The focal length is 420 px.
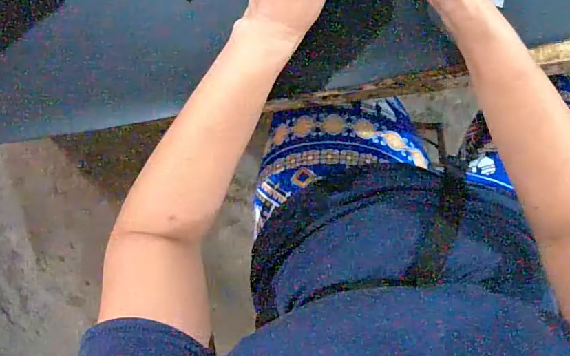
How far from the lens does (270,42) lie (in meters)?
0.291

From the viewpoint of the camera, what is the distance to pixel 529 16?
0.289 m

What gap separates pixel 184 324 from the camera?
0.261 meters

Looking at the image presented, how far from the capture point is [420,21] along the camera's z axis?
1.028ft

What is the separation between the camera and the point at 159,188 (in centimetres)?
31.8

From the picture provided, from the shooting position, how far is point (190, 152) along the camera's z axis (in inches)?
12.25
